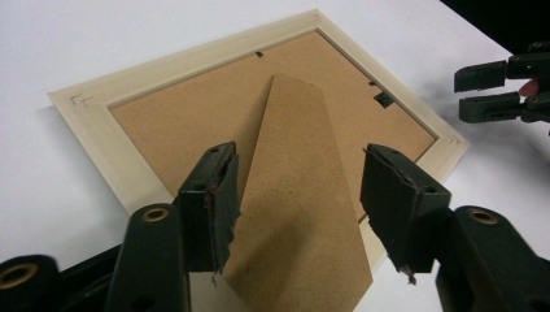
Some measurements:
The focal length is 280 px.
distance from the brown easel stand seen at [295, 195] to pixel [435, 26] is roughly 388 millimeters
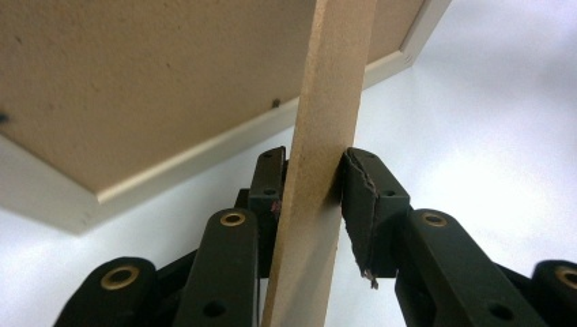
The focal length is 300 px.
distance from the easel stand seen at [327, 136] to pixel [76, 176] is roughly 121 millimeters
